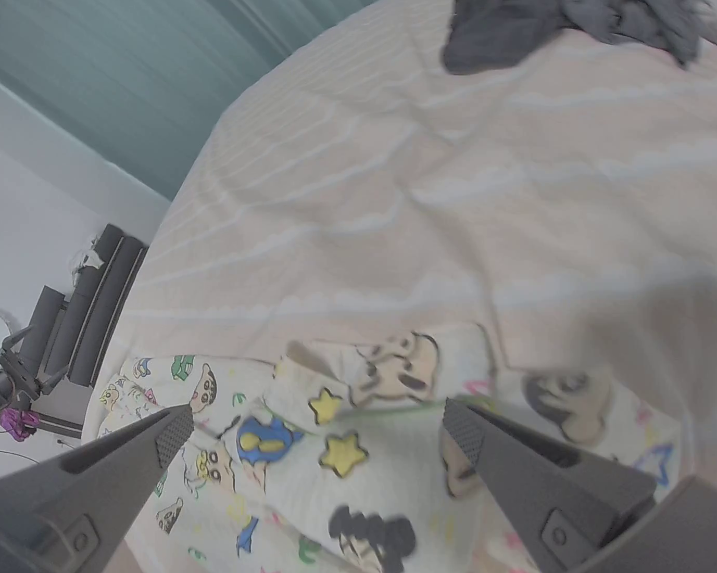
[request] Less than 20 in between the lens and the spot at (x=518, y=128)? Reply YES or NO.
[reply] YES
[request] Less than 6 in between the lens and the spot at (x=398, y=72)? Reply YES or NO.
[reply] NO
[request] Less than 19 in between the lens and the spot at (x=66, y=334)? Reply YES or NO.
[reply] NO
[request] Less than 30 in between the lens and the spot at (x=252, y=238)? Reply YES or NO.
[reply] YES
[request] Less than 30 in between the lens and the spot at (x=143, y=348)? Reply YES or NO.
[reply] YES
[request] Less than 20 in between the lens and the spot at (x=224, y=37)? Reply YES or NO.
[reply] NO
